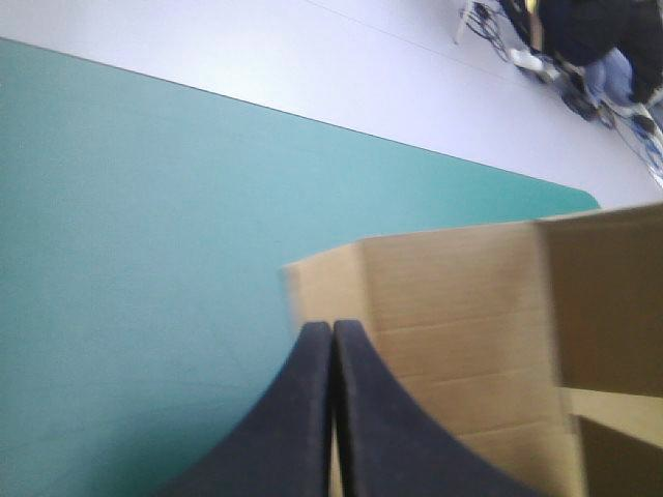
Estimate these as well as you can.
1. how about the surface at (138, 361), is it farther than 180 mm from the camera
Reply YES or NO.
YES.
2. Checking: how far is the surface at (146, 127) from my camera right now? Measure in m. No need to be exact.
Approx. 0.49 m.
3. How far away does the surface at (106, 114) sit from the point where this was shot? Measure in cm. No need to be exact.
Approx. 47 cm.
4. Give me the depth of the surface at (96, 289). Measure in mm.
Approx. 380 mm.
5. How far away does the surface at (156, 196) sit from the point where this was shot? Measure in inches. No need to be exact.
Approx. 18 in.
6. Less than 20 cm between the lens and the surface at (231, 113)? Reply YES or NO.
NO.
